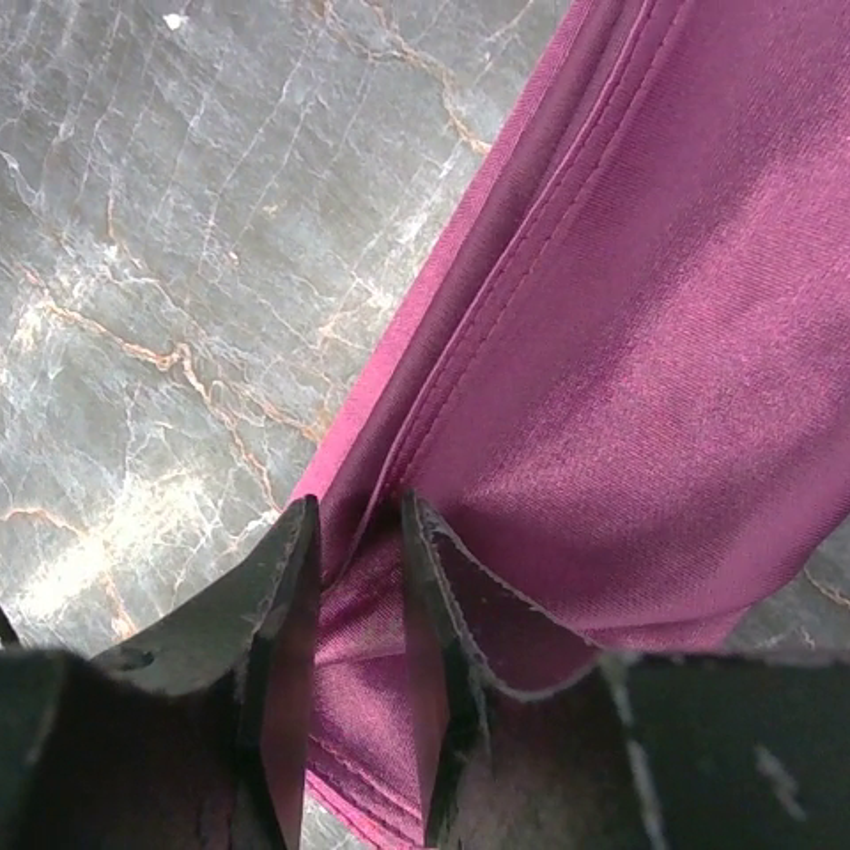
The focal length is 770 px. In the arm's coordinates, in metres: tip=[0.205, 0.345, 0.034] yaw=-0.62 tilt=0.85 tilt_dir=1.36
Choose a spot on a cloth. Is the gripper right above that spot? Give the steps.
Cloth: at (795, 186)
Going straight down, the gripper lands at: (368, 509)
Offset right in the picture ≈ 0.072 m
Offset up in the picture ≈ 0.059 m
Picture right, in the arm's axes = (cos(yaw), sin(yaw)) = (cos(-0.62), sin(-0.62)) = (0.814, -0.581)
Picture up, in the arm's axes = (-sin(yaw), cos(yaw)) = (0.581, 0.814)
Move = offset right * picture right + offset up * picture up = 0.072 * (0.814, -0.581) + 0.059 * (0.581, 0.814) = (0.093, 0.006) m
Goal = tip + move = (0.205, 0.345) + (0.093, 0.006) = (0.298, 0.351) m
Length of the move = sqrt(0.093^2 + 0.006^2) = 0.093 m
Lined up (within 0.02 m)? 0.093 >= 0.02, so no
